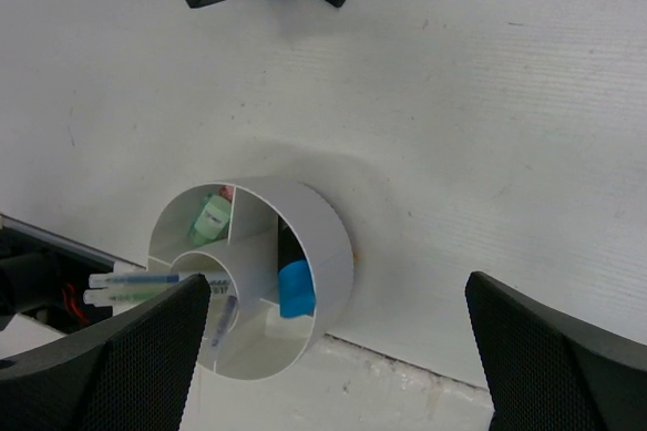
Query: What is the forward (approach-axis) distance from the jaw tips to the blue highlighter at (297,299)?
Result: 5.9 centimeters
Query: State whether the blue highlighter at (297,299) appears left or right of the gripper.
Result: Left
